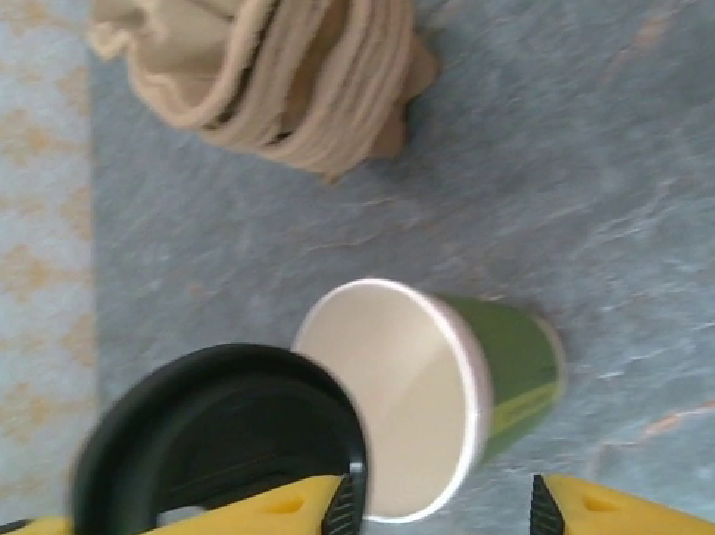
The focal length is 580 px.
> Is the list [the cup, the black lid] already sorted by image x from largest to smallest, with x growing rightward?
yes
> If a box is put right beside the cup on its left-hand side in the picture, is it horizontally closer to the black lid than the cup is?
yes
